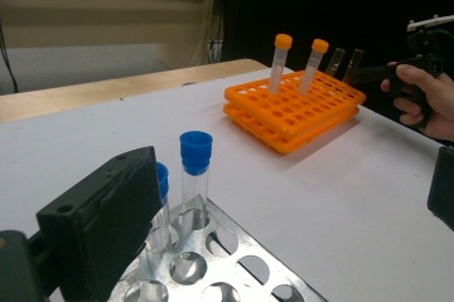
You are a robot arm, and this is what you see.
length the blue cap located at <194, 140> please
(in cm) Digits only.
2.3
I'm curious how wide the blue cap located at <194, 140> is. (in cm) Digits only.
1.5
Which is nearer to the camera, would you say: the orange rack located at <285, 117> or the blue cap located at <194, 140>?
blue cap
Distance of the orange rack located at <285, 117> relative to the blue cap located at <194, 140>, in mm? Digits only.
224
